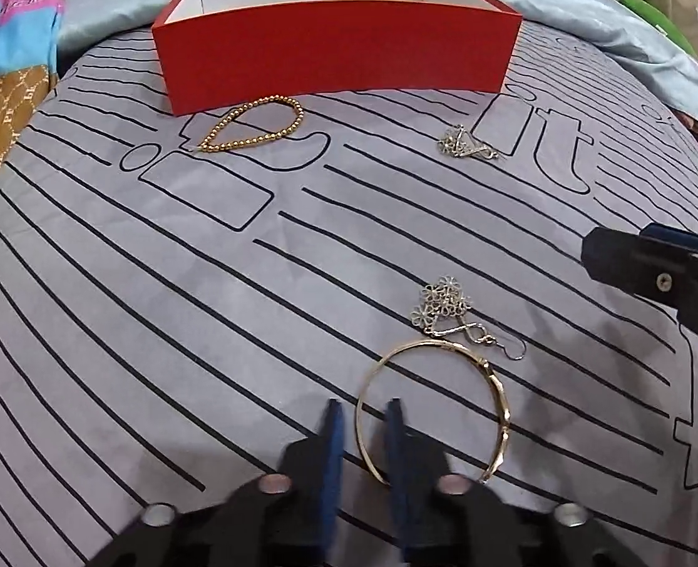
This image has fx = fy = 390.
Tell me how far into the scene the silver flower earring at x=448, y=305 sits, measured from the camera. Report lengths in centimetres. 15.0 centimetres
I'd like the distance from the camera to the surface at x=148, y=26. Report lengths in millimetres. 321 millimetres
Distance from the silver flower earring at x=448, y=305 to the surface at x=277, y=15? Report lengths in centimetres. 17.8 centimetres
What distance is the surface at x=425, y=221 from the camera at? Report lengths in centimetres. 17.2 centimetres
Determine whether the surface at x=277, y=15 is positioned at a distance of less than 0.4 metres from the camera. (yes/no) Yes
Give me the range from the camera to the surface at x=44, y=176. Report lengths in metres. 0.185 metres
